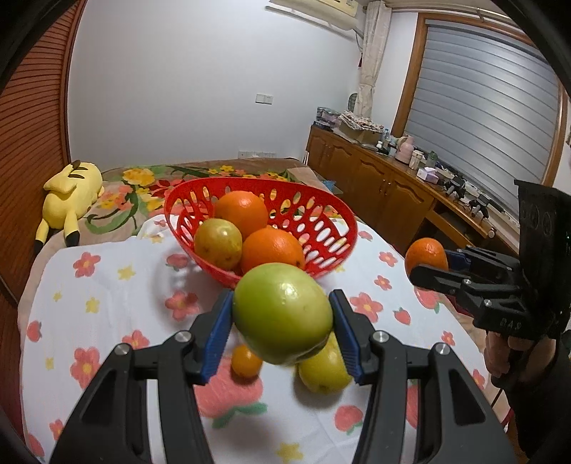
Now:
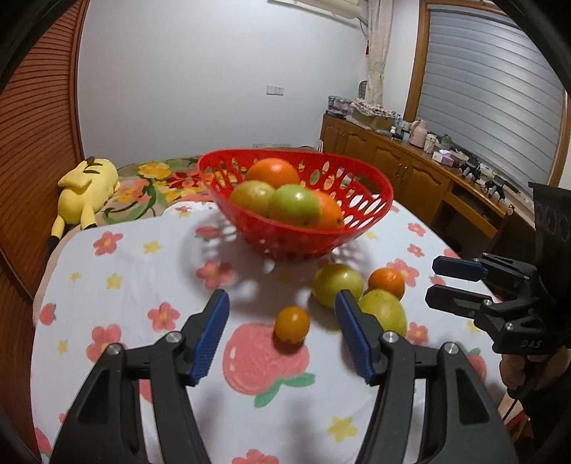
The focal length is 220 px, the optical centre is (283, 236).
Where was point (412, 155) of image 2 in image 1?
[396, 171]
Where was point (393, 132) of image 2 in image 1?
[379, 147]
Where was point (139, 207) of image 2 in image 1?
[121, 214]
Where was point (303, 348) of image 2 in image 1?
[258, 381]
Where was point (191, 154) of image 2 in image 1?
[176, 160]
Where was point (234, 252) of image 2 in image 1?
[200, 284]
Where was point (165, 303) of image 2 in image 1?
[136, 331]
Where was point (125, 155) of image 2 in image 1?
[112, 156]
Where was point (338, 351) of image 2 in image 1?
[290, 385]
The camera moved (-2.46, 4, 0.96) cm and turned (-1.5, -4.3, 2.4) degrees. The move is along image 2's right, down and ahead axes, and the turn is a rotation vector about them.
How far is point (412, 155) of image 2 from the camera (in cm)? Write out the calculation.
Match in image 1: (396, 171)
Lens distortion: too large to triangulate
Depth ≈ 128.8 cm
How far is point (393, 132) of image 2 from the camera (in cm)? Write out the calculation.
Match in image 1: (379, 147)
Lens distortion: too large to triangulate
Depth ≈ 158.5 cm
